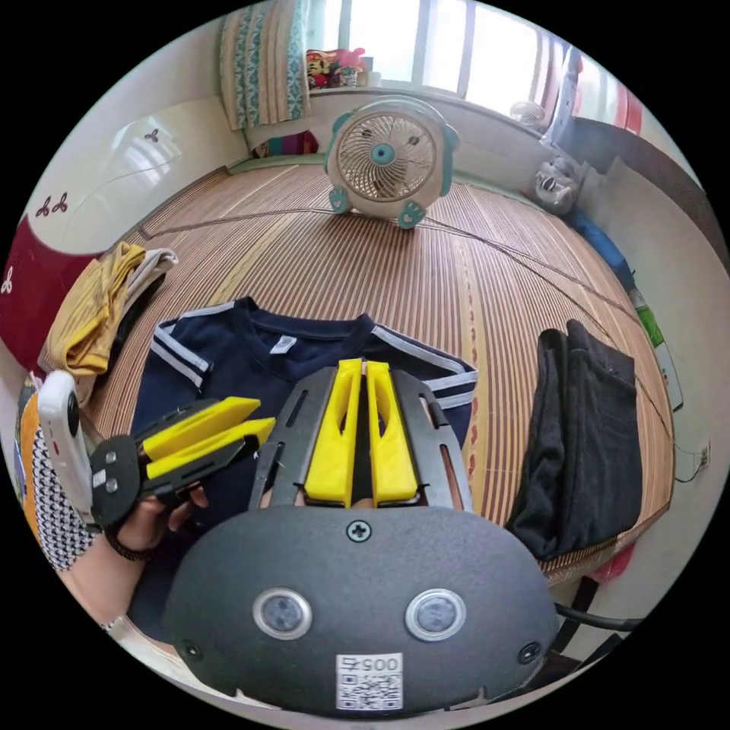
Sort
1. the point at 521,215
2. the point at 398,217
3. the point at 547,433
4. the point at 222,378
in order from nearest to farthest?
the point at 547,433 < the point at 222,378 < the point at 398,217 < the point at 521,215

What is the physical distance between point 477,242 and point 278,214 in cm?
58.8

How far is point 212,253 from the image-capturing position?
0.428 m

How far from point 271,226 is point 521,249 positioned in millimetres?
737

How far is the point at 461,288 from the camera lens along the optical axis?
1.259 ft

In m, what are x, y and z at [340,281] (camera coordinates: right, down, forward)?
(-0.051, -0.164, 0.377)

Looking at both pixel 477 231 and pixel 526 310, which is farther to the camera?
pixel 477 231

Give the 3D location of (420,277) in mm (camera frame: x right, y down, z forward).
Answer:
(105, -183, 393)

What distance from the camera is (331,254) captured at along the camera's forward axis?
0.414m

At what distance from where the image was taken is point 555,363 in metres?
0.280

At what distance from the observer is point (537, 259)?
477 mm

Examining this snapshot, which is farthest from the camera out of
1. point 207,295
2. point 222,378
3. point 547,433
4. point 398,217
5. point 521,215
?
point 521,215

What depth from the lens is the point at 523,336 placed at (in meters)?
0.333

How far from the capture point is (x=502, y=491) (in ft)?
0.744

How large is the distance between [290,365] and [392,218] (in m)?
0.472

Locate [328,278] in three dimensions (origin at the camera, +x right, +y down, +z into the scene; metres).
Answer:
(-0.075, -0.172, 0.379)

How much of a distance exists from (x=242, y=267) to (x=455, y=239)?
52.4 centimetres

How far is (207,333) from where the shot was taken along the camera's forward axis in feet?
0.992

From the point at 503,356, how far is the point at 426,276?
21.2 cm

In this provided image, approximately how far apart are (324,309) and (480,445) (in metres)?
0.318

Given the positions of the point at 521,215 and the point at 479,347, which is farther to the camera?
the point at 521,215

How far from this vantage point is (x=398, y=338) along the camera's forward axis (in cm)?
29.8
